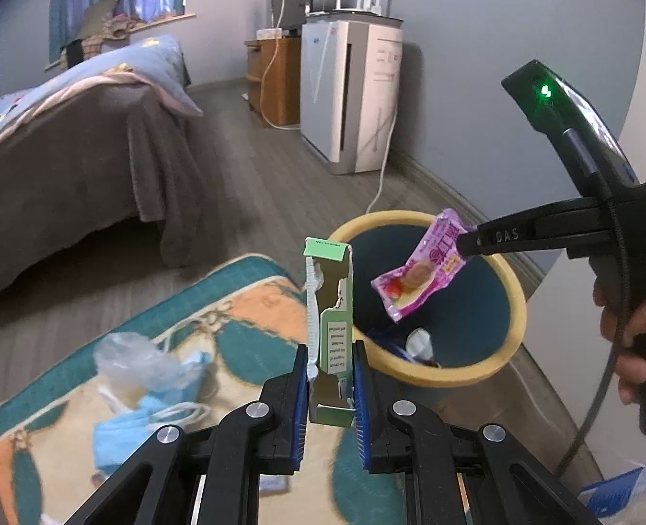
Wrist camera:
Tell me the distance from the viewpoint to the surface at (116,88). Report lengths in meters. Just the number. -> 0.442
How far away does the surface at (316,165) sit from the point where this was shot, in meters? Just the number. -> 1.121
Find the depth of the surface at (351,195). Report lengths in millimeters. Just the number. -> 963
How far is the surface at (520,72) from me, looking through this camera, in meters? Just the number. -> 0.106
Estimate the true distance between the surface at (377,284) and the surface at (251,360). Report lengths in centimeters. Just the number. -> 14.6
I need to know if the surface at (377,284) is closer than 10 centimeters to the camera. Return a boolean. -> false
